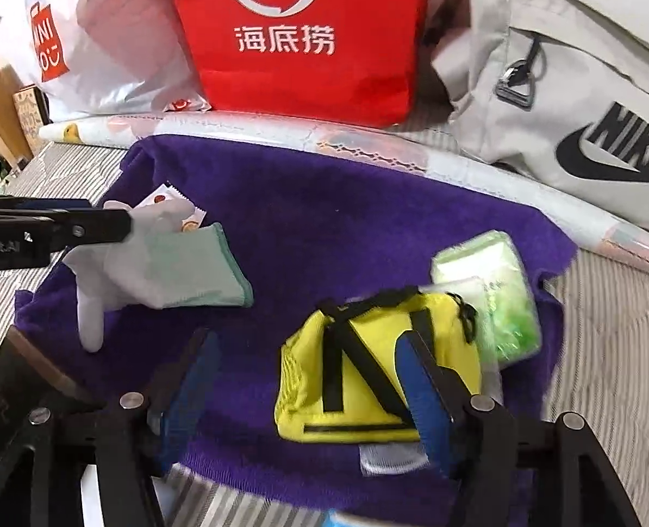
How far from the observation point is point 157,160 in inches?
10.16

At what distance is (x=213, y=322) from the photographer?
0.205m

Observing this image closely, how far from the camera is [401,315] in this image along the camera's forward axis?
0.170 metres

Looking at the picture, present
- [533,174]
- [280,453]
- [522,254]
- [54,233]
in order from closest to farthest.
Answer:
[54,233] → [280,453] → [522,254] → [533,174]

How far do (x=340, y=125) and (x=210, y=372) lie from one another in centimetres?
22.4

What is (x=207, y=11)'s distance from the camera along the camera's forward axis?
23.0 centimetres

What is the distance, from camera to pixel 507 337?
0.154 m

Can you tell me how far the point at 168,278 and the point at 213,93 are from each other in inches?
9.45

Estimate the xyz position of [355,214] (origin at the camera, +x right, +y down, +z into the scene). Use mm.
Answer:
(23, -35, 241)

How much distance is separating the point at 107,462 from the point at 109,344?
0.173 meters

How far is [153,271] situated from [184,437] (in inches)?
5.30

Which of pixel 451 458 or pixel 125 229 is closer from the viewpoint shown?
pixel 451 458

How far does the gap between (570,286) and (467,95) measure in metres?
0.181

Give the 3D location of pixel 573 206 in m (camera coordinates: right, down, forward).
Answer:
(0.198, -0.042, 0.209)

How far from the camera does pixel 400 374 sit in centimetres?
11.2

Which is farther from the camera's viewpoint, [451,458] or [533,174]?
[533,174]

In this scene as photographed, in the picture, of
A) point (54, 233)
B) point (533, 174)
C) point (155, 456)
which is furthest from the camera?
point (533, 174)

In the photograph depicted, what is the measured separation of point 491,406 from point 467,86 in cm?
26.2

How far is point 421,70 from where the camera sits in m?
0.275

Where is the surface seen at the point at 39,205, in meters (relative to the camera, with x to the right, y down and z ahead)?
(-0.176, -0.034, 0.150)

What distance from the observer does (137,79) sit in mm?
277

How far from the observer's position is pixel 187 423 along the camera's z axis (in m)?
0.077

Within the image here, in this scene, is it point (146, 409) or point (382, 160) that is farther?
point (382, 160)
